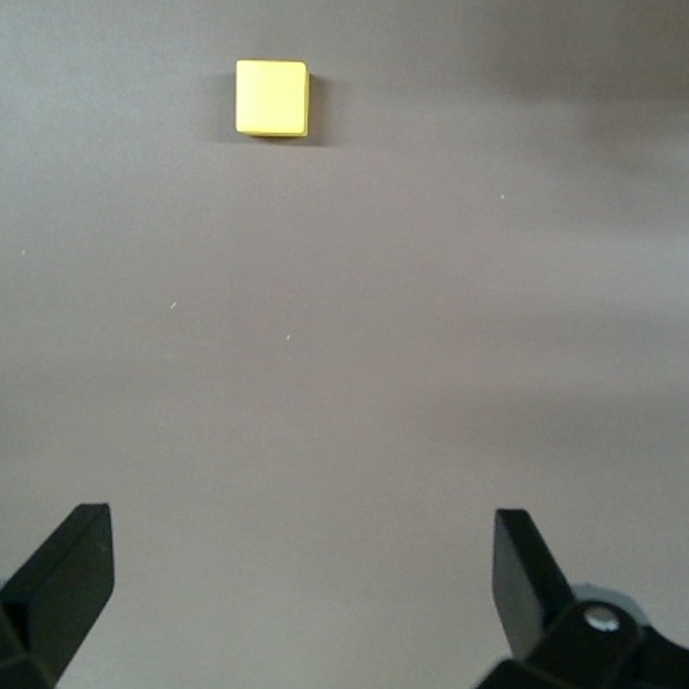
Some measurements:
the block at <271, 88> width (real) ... 51 millimetres
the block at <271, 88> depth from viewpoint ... 462 millimetres
